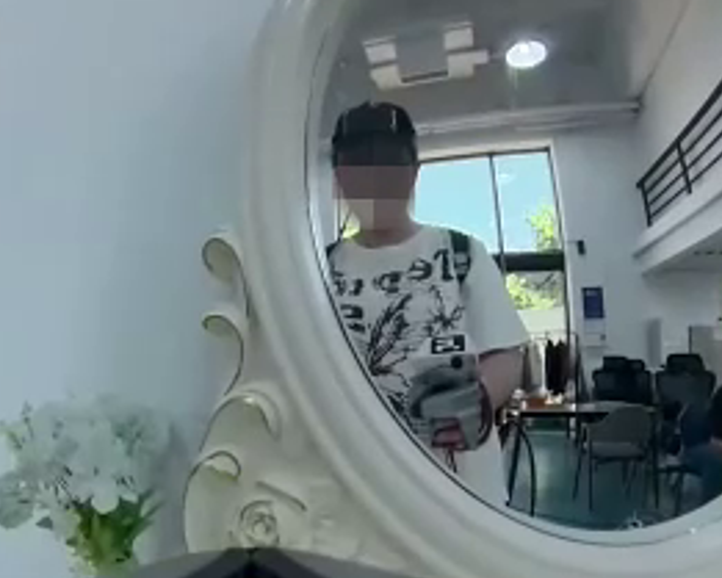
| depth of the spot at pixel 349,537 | 10.6 inches. |
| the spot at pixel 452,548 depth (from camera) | 9.5 inches. |
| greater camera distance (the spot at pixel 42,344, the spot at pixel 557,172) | The spot at pixel 42,344. |
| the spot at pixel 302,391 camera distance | 11.1 inches. |
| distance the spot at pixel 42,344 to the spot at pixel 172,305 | 8.7 inches. |
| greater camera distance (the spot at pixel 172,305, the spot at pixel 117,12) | The spot at pixel 117,12. |
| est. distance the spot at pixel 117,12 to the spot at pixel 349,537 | 26.7 inches. |
